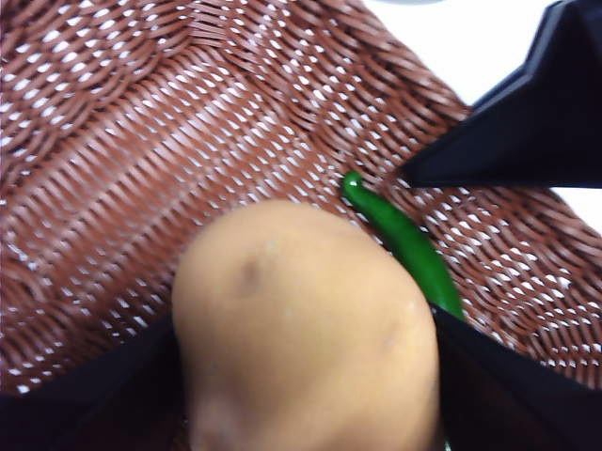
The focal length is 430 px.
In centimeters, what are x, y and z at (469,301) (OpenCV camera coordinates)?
(8.7, 4.1, 23.2)

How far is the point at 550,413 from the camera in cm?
7.1

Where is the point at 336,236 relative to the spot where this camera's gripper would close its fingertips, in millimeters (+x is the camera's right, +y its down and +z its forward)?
(7, -25, -36)

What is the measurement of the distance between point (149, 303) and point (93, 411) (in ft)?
0.359

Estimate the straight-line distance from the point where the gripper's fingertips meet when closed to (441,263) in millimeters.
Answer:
111

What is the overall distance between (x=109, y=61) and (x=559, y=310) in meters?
0.242

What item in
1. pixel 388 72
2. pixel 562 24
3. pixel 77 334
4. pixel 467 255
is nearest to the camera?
pixel 562 24

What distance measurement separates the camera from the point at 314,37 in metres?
0.201

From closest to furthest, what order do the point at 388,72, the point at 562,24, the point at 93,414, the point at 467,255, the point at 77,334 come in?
the point at 93,414, the point at 562,24, the point at 77,334, the point at 388,72, the point at 467,255

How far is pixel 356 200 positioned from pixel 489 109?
2.97 inches

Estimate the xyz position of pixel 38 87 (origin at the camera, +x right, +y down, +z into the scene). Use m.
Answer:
(-0.114, -0.059, 0.182)

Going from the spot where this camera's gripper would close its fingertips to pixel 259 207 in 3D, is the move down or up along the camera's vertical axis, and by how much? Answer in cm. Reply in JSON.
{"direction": "up", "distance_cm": 3.2}

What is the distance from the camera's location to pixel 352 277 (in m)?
0.088

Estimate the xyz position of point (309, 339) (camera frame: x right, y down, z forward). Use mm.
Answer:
(0, 21, 81)

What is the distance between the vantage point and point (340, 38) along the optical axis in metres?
0.199

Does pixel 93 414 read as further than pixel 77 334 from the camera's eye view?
No

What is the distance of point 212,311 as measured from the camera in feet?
0.286

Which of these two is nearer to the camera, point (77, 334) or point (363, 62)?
point (77, 334)

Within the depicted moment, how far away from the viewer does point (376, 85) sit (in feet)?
0.675

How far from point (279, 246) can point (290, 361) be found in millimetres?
24

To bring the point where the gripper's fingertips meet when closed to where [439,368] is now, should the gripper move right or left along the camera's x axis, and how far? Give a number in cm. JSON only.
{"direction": "right", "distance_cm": 3.4}

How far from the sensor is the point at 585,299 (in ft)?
0.670

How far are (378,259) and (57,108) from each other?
0.165 metres

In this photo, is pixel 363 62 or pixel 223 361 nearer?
pixel 223 361

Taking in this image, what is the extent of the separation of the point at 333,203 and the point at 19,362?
15.1 centimetres

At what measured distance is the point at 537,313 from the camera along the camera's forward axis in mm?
220

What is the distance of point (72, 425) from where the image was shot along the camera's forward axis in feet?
0.231
